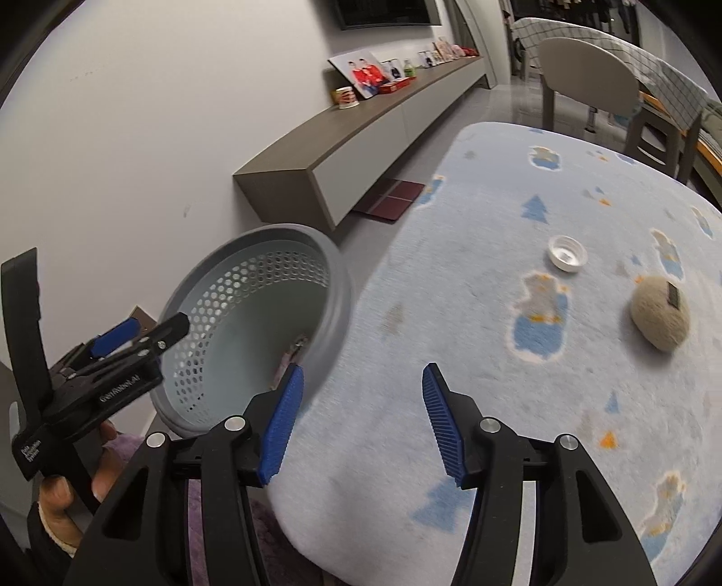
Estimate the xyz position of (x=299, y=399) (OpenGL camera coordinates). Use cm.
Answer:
(-2.6, -3.8, -10.9)

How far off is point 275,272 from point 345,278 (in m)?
0.17

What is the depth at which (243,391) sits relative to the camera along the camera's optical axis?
411mm

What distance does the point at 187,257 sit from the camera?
2.196 ft

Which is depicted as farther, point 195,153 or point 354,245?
point 354,245

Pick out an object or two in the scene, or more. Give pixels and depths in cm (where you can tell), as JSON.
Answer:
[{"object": "white bottle cap", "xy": [567, 254], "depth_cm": 21.4}, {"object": "rug", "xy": [474, 316], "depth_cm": 20.9}, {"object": "beige fuzzy ball", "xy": [660, 313]}]

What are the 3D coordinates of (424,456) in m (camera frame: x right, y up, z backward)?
(0.041, -0.098, -0.161)

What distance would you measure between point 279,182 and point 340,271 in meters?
0.54

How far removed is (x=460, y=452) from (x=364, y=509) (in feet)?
0.41

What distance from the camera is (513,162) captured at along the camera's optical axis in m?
0.32

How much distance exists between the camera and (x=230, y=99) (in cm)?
57.8

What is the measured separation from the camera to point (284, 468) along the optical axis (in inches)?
6.91

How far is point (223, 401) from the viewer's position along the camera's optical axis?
351mm

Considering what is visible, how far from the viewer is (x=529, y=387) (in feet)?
0.54

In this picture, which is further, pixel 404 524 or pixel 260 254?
pixel 260 254

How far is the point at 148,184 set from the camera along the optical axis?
0.50 metres

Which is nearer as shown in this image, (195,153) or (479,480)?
(479,480)

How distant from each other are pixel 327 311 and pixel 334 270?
0.04 m
